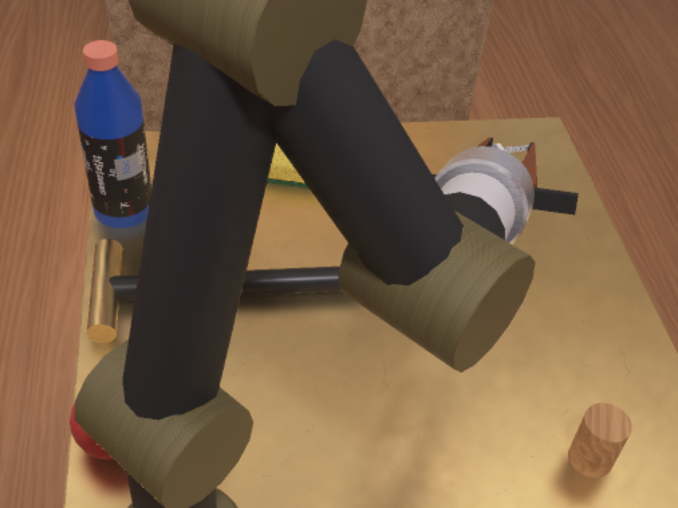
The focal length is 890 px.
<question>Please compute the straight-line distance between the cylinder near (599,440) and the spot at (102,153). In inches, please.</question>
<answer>20.3</answer>
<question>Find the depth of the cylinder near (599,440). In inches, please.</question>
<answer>27.9</answer>
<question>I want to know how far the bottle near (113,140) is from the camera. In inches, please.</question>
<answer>32.9</answer>
